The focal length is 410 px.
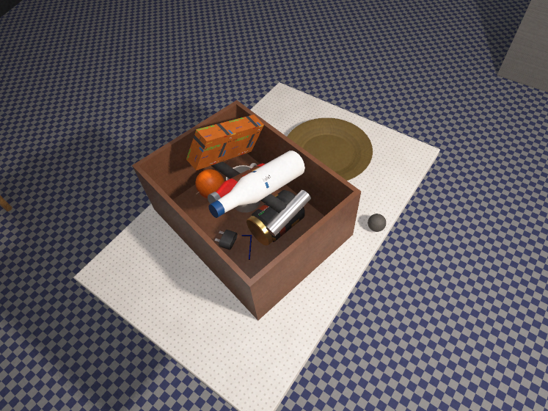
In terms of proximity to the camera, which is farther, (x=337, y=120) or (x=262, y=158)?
(x=337, y=120)

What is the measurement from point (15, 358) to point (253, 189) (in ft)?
4.055

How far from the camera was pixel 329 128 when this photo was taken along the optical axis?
117.3 centimetres

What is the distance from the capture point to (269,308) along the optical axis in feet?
2.876

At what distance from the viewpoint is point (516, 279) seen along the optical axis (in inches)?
61.15

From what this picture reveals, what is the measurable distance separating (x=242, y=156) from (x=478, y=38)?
2.030 meters

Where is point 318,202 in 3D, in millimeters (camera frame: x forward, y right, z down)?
(996, 106, -6)

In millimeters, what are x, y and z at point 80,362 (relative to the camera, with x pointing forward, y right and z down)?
(1469, -679, 549)

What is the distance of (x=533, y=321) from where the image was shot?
1460 mm

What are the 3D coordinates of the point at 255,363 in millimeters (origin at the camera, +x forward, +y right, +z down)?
(822, -36, 312)

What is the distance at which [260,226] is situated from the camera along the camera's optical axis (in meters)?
0.912

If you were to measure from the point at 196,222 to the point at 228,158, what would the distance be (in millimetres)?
181

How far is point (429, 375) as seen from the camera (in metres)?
1.377

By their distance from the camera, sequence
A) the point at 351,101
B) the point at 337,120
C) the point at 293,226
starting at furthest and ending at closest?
the point at 351,101
the point at 337,120
the point at 293,226

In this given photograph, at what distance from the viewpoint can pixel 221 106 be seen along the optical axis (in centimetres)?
220.7

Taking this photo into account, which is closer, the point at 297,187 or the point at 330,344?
the point at 297,187

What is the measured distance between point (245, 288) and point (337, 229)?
0.781 feet

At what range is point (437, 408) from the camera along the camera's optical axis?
4.326 feet

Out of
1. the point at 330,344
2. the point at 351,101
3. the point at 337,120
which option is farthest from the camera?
the point at 351,101

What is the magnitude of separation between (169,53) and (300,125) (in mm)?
1662

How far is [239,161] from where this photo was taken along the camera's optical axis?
3.705ft

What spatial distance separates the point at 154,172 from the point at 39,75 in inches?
77.30
